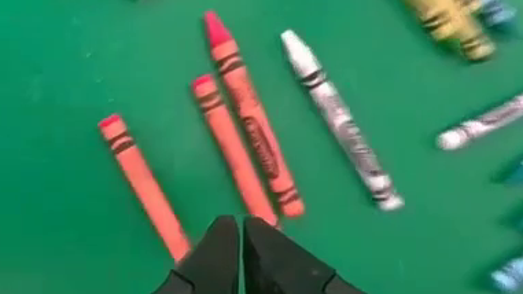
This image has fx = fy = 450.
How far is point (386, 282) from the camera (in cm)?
20.8
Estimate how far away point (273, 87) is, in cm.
19.2
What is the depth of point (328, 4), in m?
0.197
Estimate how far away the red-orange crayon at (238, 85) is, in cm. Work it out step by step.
Actual size ≈ 9.2 cm
Endpoints: (208, 13), (294, 215)
Size in the image = √((294 − 208)² + (215 − 13)²) = 220 px
Distance from the camera = focal length × actual size ÷ size in the image = 450 × 9.2 ÷ 220 = 18.8 cm
